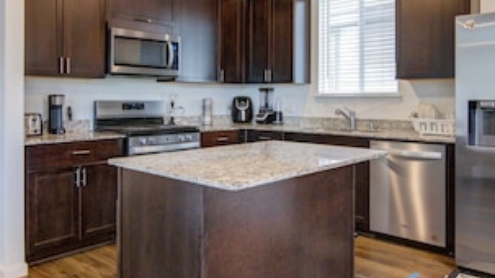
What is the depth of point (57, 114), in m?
3.78
